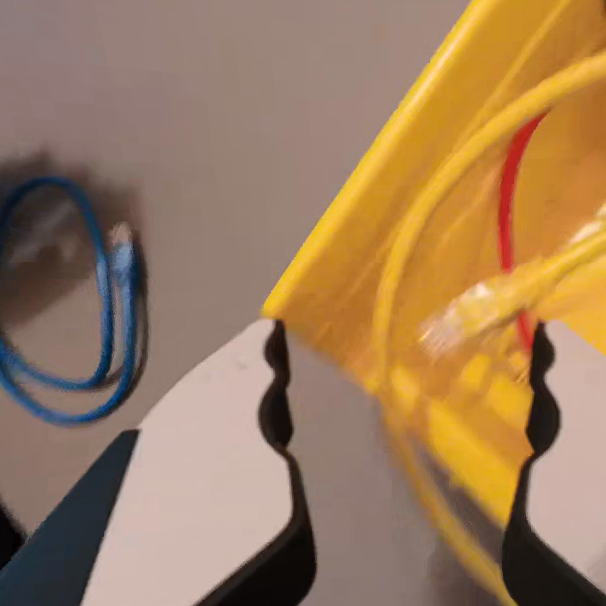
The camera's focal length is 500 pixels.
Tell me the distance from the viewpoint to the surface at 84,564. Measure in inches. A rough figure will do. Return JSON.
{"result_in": 3}
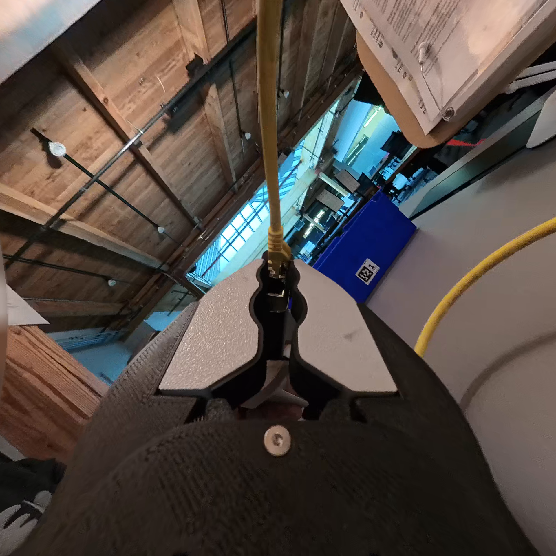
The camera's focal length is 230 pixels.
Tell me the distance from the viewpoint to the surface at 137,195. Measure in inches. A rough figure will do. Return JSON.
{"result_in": 141}
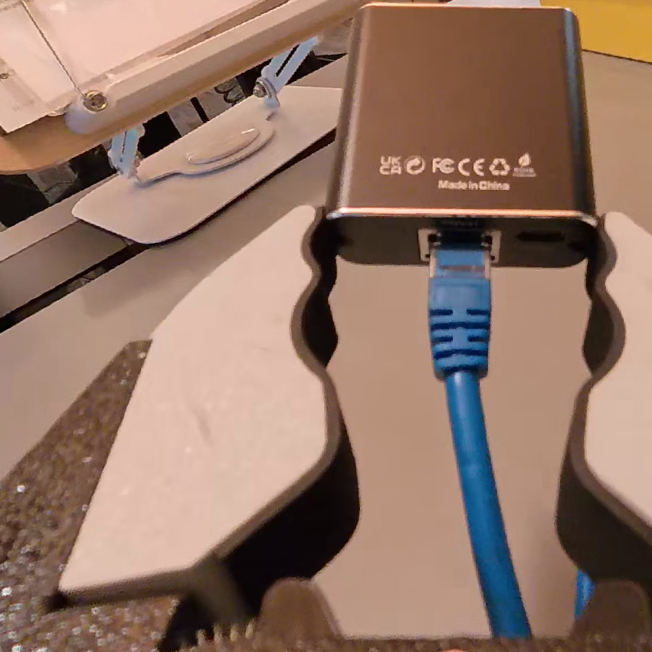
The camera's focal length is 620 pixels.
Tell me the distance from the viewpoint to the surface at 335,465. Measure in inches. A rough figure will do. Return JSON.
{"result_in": 3}
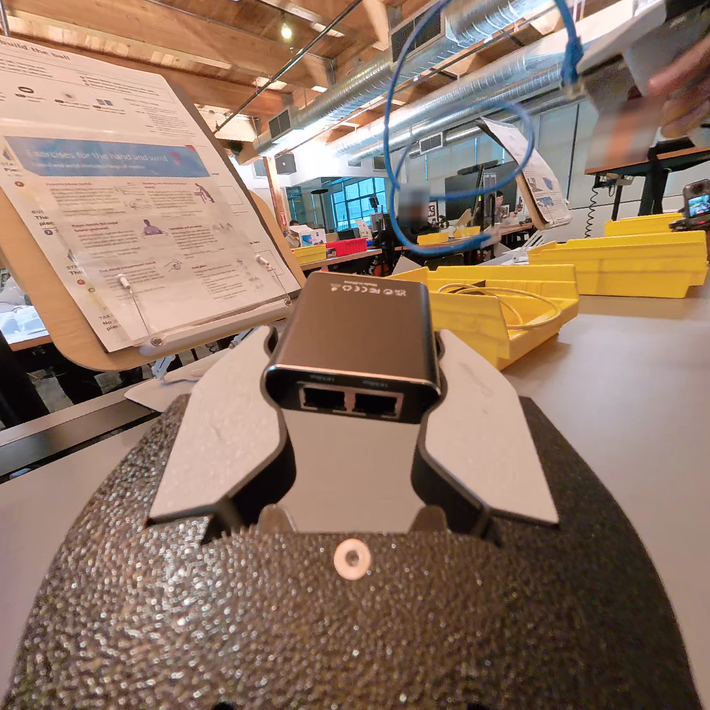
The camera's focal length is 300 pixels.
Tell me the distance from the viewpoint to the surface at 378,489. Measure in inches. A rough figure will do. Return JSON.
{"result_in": 9}
